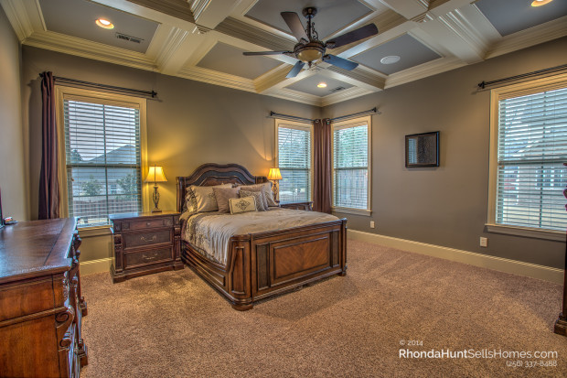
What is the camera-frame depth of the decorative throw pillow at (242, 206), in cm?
381.2
